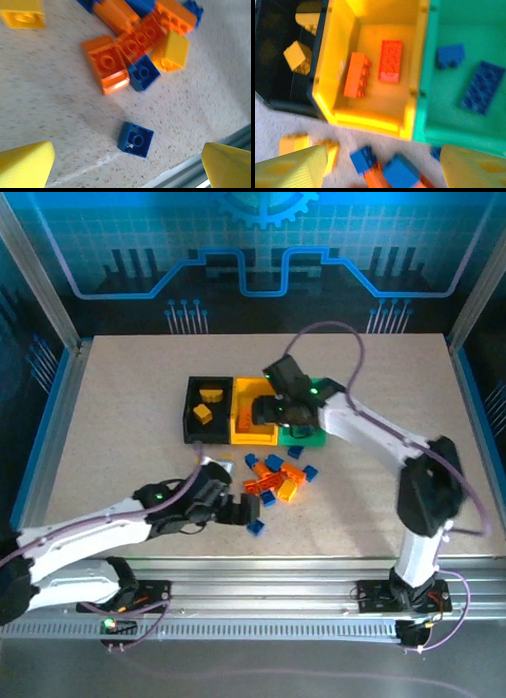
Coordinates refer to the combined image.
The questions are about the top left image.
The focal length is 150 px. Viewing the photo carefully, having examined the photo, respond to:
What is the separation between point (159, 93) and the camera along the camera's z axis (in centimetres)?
21.1

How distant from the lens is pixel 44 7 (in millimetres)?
158

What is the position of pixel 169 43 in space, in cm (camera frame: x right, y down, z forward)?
(5.3, -6.0, 18.2)

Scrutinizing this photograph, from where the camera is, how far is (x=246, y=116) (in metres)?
0.29

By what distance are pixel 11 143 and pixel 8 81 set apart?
2.33 inches

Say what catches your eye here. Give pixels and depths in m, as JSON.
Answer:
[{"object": "small single-stud blue lego", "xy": [135, 139], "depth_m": 0.174}]

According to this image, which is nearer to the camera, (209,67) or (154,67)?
(154,67)

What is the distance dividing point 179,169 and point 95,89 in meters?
0.16

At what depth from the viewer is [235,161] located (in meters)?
0.07

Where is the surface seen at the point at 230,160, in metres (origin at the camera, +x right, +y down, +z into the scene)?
(0.048, 0.031, 0.069)

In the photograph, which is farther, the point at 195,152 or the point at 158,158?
the point at 195,152

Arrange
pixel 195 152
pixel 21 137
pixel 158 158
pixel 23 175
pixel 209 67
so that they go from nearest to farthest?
pixel 23 175, pixel 21 137, pixel 158 158, pixel 195 152, pixel 209 67

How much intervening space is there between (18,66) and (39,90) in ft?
0.10

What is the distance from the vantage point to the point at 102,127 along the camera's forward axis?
17.7cm

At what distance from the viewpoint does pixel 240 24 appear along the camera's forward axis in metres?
0.29

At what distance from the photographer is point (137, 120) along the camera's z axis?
0.640 feet

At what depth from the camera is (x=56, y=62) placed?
0.16 m

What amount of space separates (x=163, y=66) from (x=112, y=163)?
0.14 m
